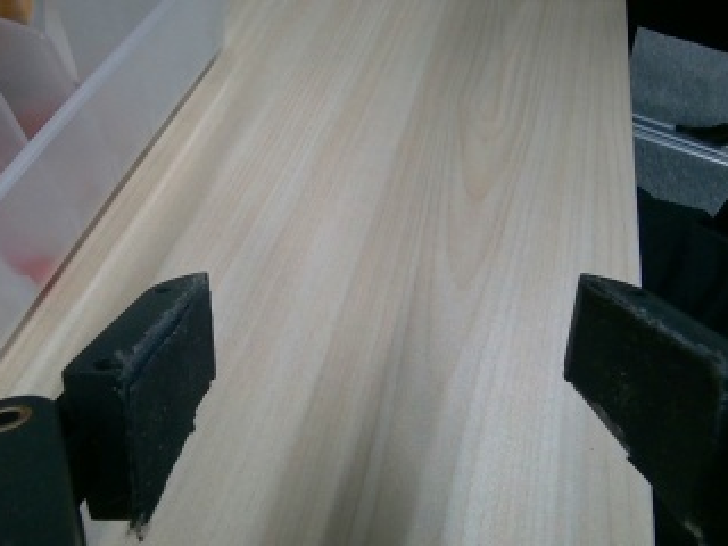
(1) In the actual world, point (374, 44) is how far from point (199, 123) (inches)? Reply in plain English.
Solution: They're about 4.0 in apart.
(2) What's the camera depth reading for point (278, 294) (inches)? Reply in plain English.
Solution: Its depth is about 6.6 in.
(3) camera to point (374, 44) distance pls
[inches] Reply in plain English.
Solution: It's about 9.8 in away.
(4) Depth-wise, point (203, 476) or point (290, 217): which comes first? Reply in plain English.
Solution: Point (203, 476) is closest.
